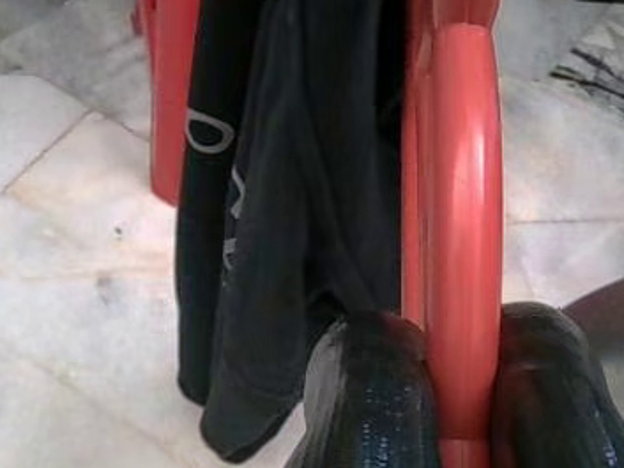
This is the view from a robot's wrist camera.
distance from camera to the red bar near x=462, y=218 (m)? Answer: Approximately 0.080 m
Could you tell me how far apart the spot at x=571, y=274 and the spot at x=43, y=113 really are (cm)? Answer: Approximately 69.8 cm
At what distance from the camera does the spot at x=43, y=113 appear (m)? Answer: Approximately 0.922 m
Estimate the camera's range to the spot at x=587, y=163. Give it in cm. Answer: Approximately 104.1 cm
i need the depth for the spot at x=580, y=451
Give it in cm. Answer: Approximately 6.0 cm
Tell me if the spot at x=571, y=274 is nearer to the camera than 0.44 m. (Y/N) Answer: N
